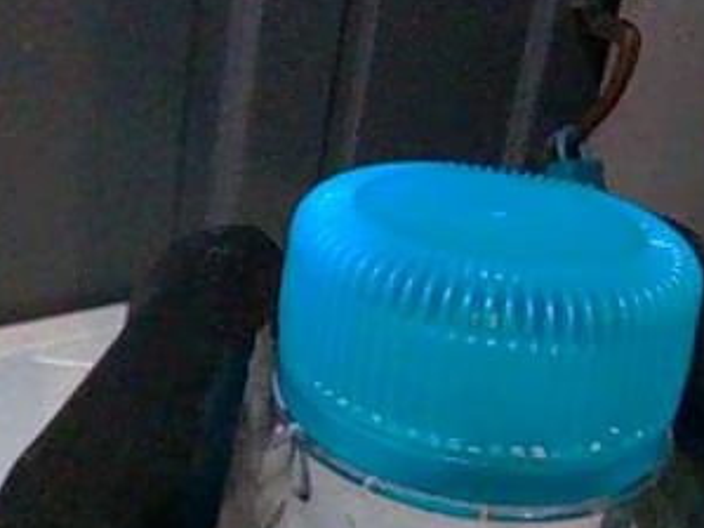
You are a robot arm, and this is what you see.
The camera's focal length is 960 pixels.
Compute the depth of the blue cap in camera coordinates. Answer in a sentence.
The blue cap sits 6.0 cm from the camera.
How broad is the blue cap? Answer in a sentence.
To fit around the blue cap, the fingers should spread 2.9 cm.
